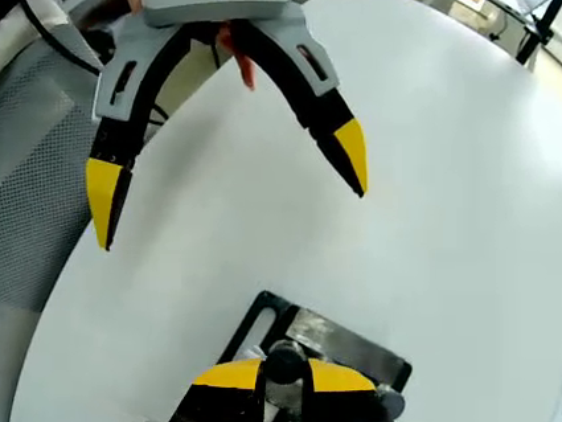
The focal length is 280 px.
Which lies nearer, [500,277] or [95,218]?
[95,218]

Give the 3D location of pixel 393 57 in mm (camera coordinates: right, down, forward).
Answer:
(158, -218, 331)

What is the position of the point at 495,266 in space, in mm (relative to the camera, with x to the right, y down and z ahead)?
(217, 53, 220)

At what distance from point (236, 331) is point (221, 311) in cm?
2.0

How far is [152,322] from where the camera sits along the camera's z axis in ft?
0.641

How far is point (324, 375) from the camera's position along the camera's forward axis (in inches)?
3.53

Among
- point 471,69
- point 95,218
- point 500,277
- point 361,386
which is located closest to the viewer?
point 361,386

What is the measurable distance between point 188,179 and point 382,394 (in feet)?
0.743

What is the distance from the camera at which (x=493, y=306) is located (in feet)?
0.670

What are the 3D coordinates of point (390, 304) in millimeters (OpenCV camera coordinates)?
(89, 75, 207)

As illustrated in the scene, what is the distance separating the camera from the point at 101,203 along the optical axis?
0.418 feet

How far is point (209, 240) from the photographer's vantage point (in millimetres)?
223

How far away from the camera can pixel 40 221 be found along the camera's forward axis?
0.210 meters

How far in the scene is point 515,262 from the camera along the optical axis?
0.727ft

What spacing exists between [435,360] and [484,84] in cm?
41.7

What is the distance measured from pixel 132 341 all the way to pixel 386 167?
27.6cm

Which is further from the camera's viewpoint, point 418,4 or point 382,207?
point 418,4

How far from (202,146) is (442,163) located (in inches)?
9.71

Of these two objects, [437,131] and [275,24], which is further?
[437,131]

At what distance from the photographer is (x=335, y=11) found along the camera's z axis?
14.83 inches

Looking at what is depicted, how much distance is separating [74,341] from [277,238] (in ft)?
0.688

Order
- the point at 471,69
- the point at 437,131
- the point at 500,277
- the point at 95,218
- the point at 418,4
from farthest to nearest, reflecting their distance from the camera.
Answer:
the point at 418,4
the point at 471,69
the point at 437,131
the point at 500,277
the point at 95,218

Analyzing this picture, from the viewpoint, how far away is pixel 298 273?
0.707 ft
